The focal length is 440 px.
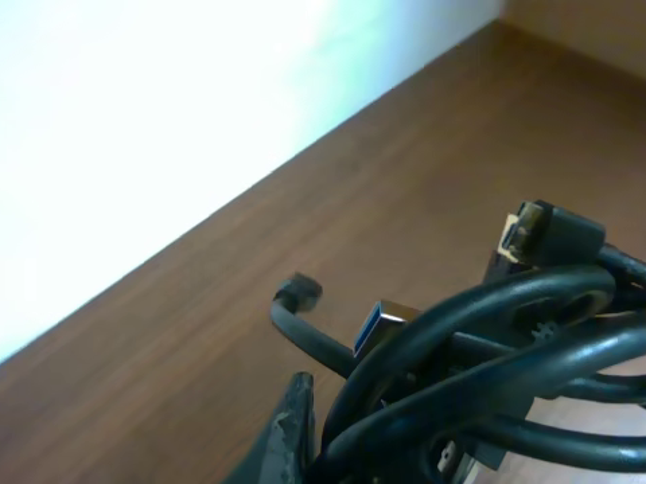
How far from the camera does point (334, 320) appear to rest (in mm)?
452

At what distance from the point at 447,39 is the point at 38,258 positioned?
0.658 metres

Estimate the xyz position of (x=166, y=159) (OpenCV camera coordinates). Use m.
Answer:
(-0.157, -0.083, 0.446)

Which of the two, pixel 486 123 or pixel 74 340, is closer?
pixel 74 340

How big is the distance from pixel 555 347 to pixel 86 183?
418 millimetres

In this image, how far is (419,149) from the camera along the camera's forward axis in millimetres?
594

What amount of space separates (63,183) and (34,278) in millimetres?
101

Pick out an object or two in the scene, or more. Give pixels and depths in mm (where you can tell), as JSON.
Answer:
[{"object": "cables", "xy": [540, 351]}, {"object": "pale wall", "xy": [109, 121], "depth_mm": 380}]

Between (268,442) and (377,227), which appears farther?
(377,227)

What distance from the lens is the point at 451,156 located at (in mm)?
585

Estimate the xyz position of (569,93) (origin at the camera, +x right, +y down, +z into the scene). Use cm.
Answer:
(38.2, -23.0, 65.7)

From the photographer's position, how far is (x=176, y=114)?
424 mm

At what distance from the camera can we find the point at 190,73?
409 mm

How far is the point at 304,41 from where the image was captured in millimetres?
489

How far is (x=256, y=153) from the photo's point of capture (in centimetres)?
53.8

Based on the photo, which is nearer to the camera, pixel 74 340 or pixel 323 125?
pixel 74 340

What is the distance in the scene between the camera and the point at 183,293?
477mm

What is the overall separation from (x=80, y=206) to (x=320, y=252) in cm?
24.4
